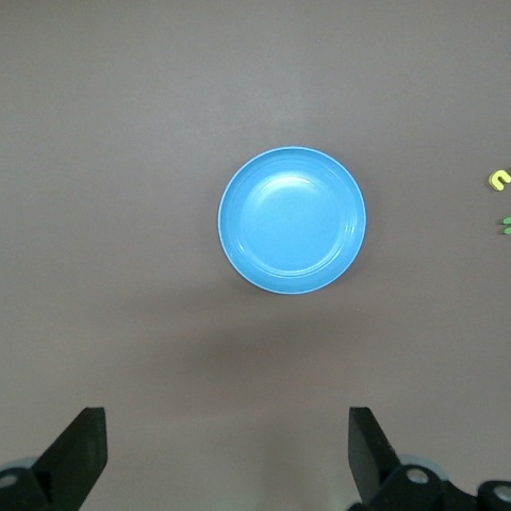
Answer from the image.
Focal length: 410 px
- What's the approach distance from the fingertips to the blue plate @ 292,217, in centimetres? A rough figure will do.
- 41 centimetres
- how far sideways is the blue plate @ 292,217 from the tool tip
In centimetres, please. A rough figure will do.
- right: 6 centimetres
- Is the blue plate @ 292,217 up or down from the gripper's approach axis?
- up
